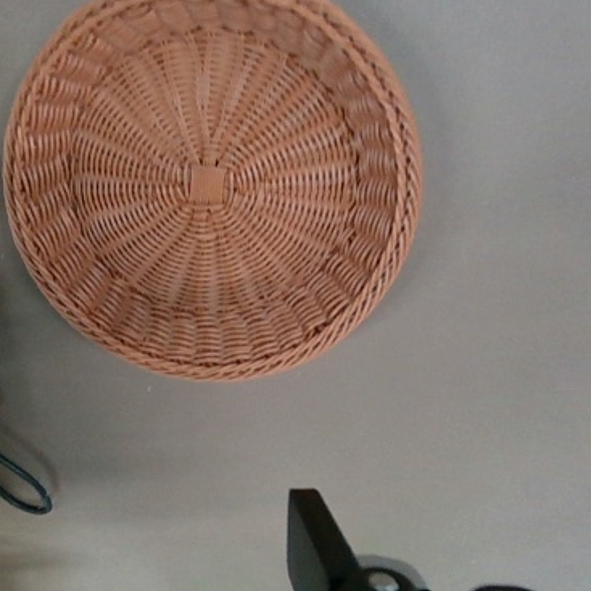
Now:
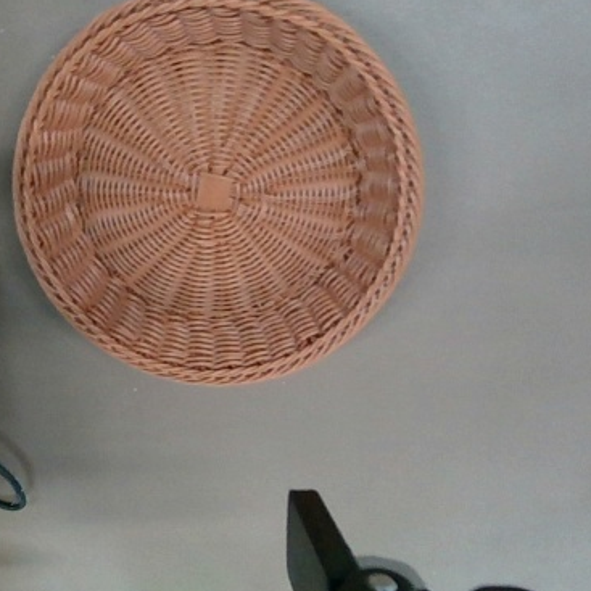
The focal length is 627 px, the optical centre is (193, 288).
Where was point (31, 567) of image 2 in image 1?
[64, 569]
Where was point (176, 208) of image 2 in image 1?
[170, 203]
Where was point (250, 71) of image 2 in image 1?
[233, 57]
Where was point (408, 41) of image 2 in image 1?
[397, 9]
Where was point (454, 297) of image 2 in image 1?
[471, 274]
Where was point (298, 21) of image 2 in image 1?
[274, 0]
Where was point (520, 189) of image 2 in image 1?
[533, 155]
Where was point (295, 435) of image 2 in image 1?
[315, 426]
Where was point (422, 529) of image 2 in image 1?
[457, 516]
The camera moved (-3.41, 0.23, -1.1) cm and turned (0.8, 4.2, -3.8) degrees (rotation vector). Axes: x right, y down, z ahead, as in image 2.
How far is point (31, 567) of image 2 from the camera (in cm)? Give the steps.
Same point in image 1: (64, 569)
Lens distortion: small
Corrected for the turn = (64, 569) rotated by (-0.8, -4.2, 3.8) degrees = (-5, 574)
Shift in x = -5 - 31 = -36 px
Pixels from centre = -5 - 193 = -198 px
Depth = (focal length * move right - pixels from centre * move ahead) / shift = (627 * (-3.41) - (-198) * (-1.1)) / (-36) = (-2138.07 - 217.8) / (-36) = -2355.87 / (-36) = 65.4 cm
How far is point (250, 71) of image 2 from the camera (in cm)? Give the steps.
Same point in image 1: (233, 57)
Lens distortion: small
Corrected for the turn = (233, 57) rotated by (-0.8, -4.2, 3.8) degrees = (202, 69)
Shift in x = 202 - 250 = -48 px
Pixels from centre = 202 - 193 = 9 px
Depth = (focal length * move right - pixels from centre * move ahead) / shift = (627 * (-3.41) - 9 * (-1.1)) / (-48) = (-2138.07 - (-9.9)) / (-48) = -2128.17 / (-48) = 44.3 cm
